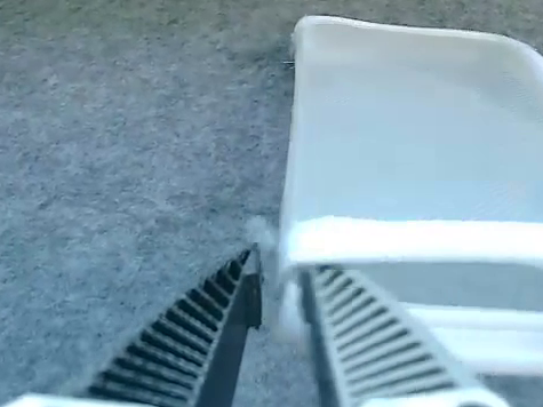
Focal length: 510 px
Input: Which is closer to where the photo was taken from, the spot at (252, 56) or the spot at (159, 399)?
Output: the spot at (159, 399)
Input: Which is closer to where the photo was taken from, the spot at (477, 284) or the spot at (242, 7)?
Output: the spot at (477, 284)
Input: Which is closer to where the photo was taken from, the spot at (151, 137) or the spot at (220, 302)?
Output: the spot at (220, 302)
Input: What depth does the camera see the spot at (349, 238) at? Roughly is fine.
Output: 5 in
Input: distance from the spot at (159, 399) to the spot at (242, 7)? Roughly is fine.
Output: 13 in
